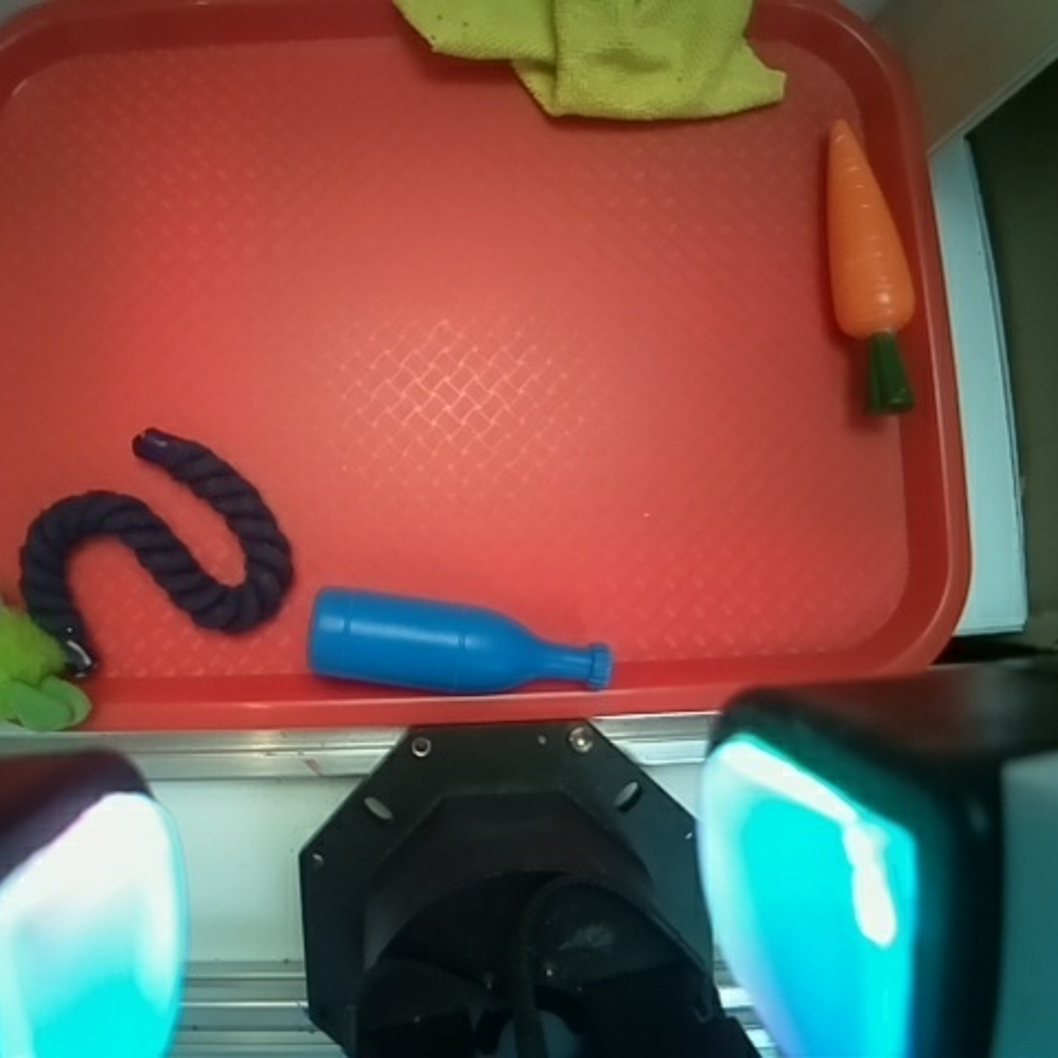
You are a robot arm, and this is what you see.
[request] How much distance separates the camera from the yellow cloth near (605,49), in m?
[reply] Estimated at 0.260 metres.
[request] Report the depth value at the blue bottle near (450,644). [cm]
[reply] 24.3 centimetres or so.
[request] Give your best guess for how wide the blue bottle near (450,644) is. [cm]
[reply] Around 2.9 centimetres, I'd say.
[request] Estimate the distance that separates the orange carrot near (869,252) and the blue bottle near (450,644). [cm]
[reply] approx 21.2 centimetres
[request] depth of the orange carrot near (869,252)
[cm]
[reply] Close to 26.1 centimetres.
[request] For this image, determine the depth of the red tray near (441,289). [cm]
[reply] The red tray near (441,289) sits about 27.3 centimetres away.
